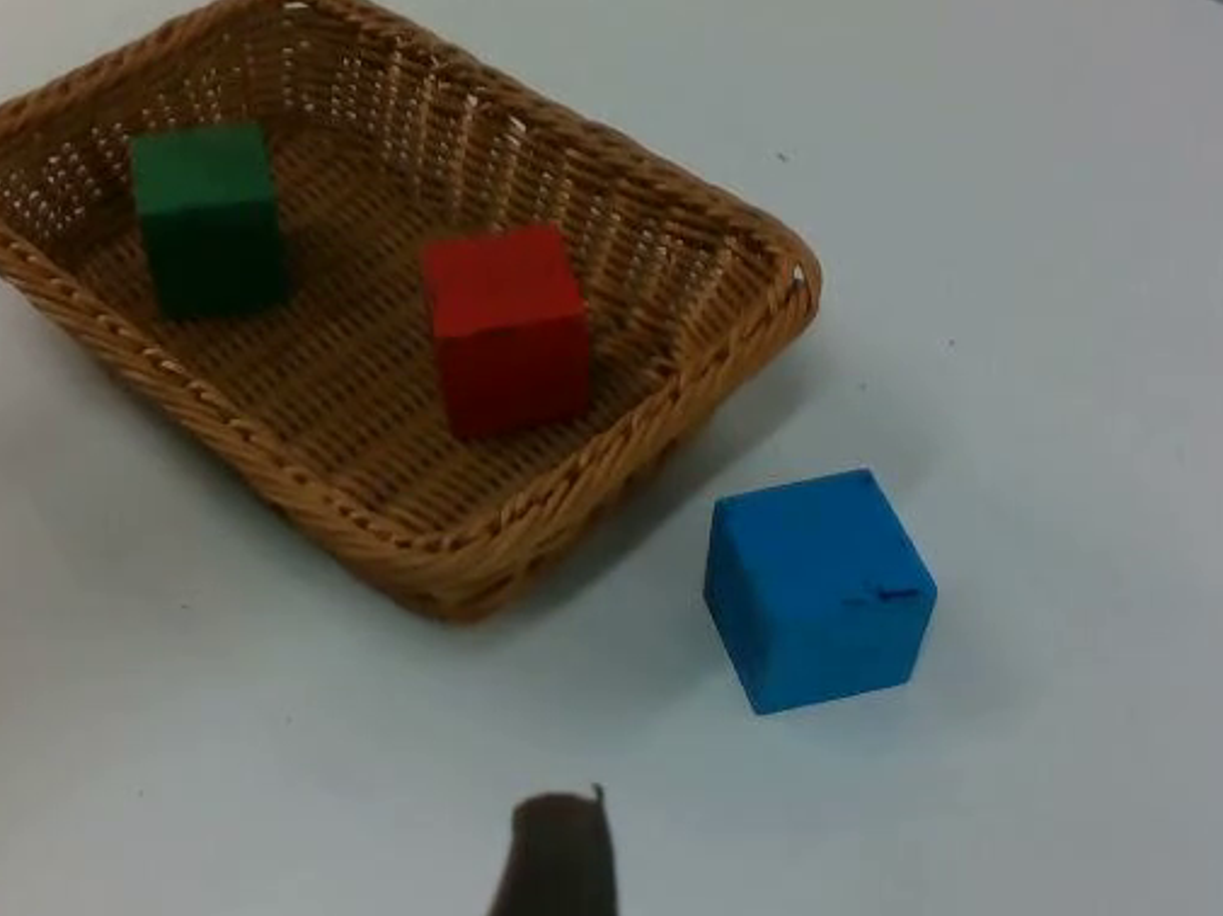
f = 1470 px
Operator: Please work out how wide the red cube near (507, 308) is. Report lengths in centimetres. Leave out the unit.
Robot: 5.0
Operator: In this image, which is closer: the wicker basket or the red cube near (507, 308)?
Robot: red cube
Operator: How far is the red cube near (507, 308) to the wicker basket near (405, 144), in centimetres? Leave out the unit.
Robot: 15.1
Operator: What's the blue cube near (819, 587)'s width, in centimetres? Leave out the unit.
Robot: 6.7
